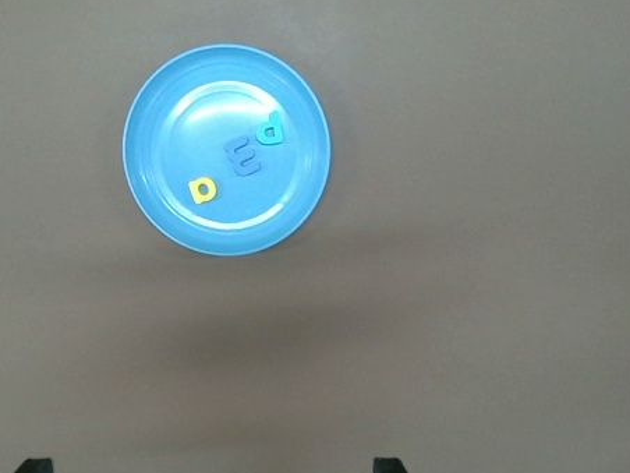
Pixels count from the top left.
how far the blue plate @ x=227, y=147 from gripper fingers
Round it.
40 centimetres
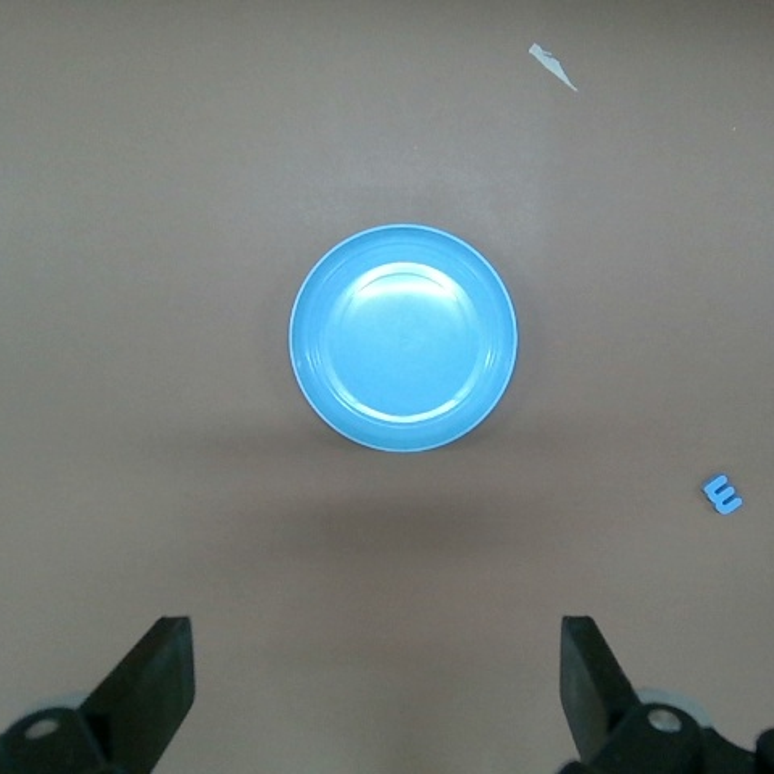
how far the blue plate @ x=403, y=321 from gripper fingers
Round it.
41 centimetres
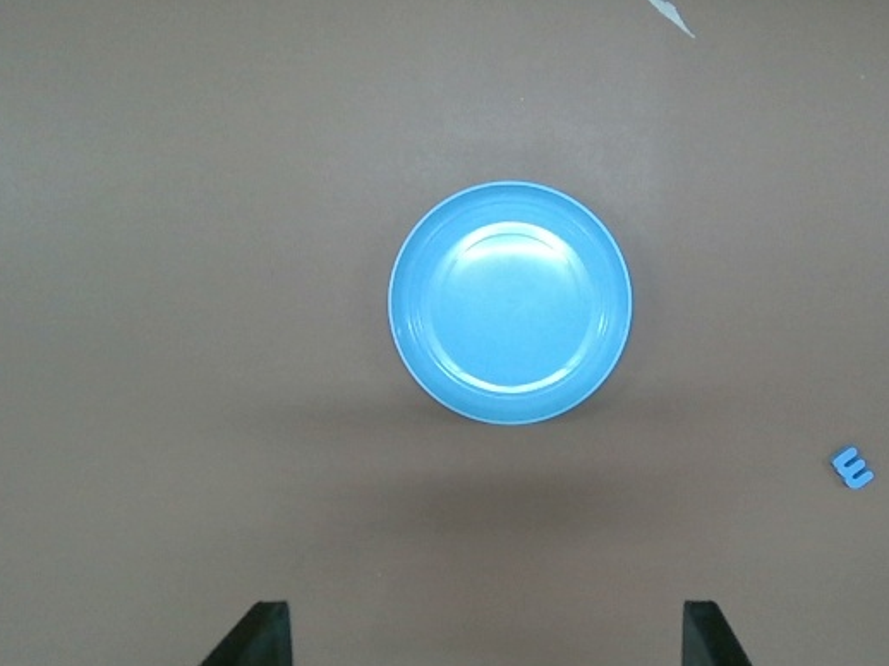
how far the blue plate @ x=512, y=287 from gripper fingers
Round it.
41 centimetres
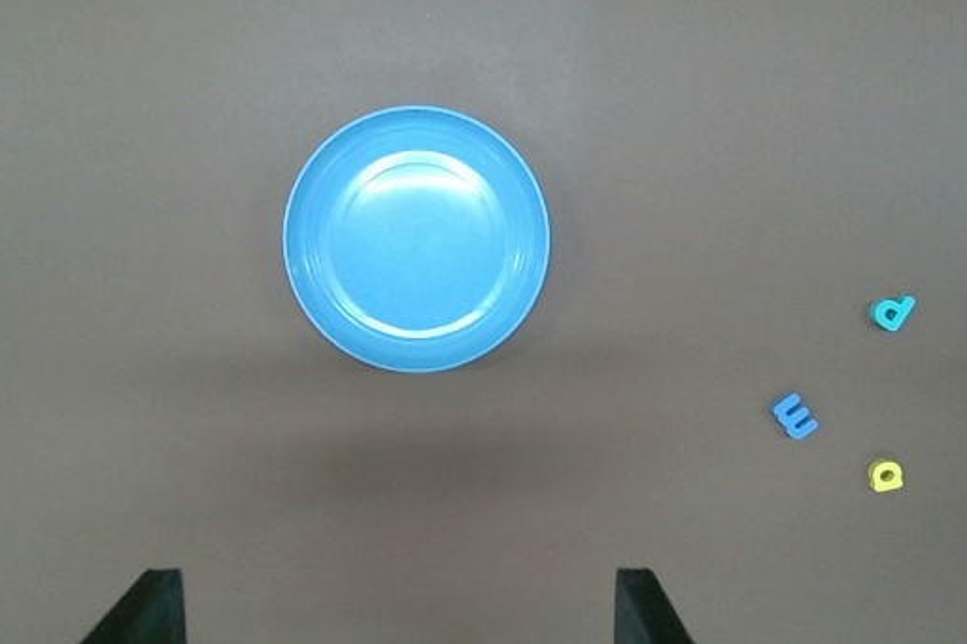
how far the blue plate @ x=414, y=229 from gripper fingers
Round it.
41 centimetres
